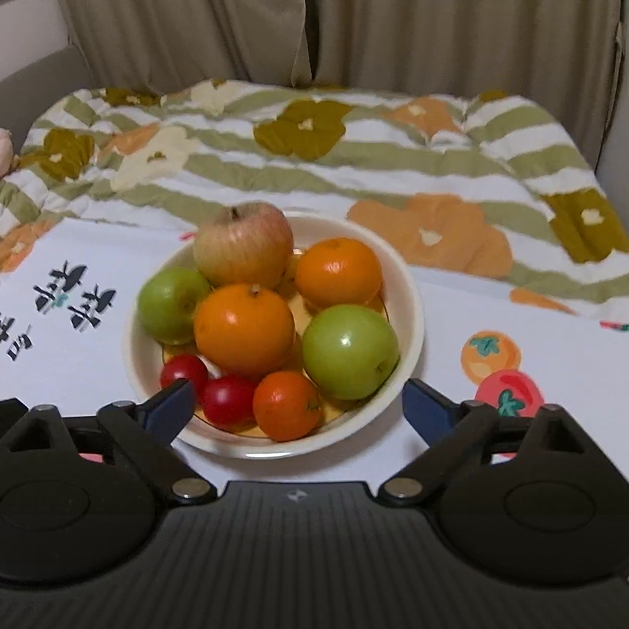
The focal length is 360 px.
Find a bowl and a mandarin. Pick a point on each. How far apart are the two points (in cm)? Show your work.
Bowl: at (143, 354), depth ≈ 22.5 cm
Mandarin: at (339, 269), depth ≈ 22.8 cm
Gap in the image plane ≈ 14.1 cm
Depth gap = 22.8 − 22.5 = 0.3 cm
Distance = √(gap in the image plane² + depth gap²) = √(14.1² + 0.3²) = 14.1 cm
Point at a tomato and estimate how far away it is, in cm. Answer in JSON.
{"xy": [186, 366], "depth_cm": 21.0}
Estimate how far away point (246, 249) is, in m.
0.231
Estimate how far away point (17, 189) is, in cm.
78.6
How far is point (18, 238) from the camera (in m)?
0.741
